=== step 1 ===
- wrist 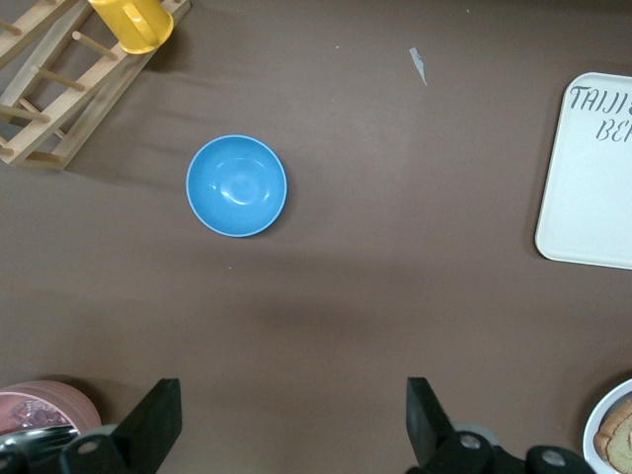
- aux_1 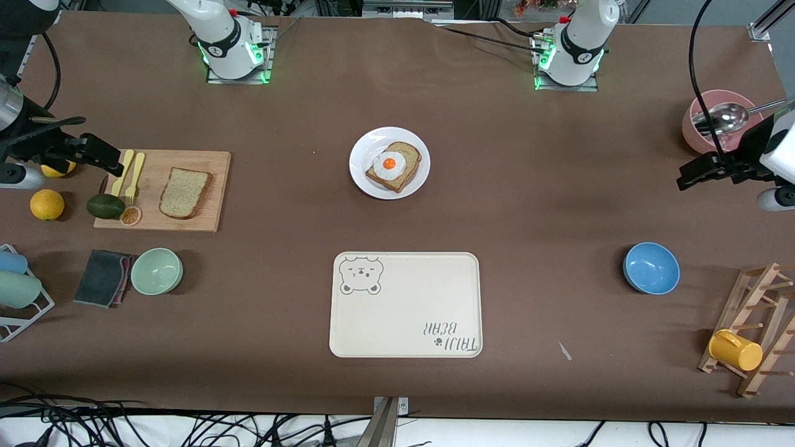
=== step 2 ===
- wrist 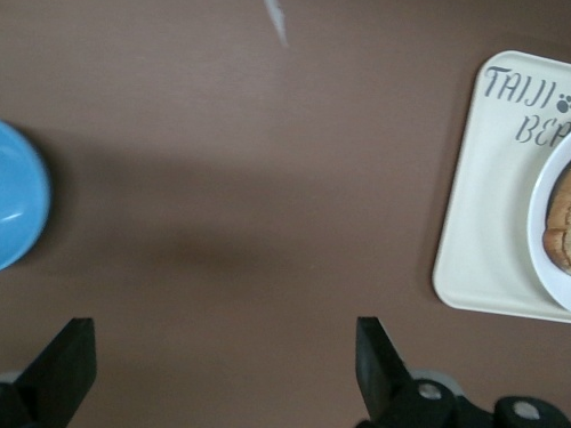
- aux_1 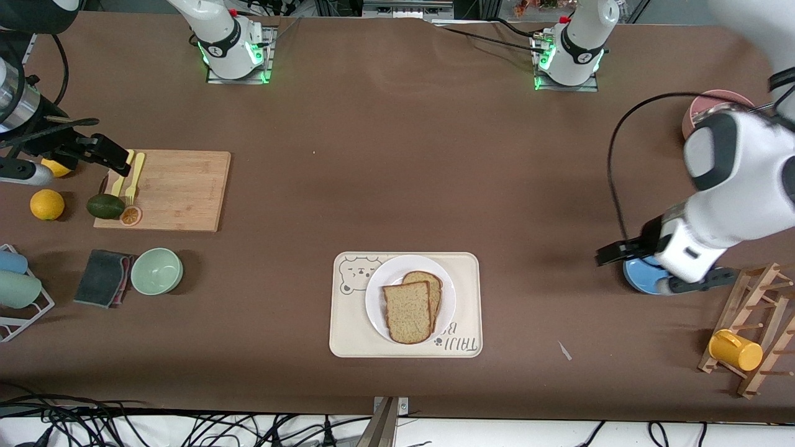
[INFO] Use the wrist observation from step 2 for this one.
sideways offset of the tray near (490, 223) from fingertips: right: 25.4 cm
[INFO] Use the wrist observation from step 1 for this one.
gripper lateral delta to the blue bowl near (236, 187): left: 10.8 cm
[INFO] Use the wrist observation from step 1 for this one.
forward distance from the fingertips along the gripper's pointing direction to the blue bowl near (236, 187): 39.0 cm
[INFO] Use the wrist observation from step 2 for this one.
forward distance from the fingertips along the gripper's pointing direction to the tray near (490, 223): 29.0 cm
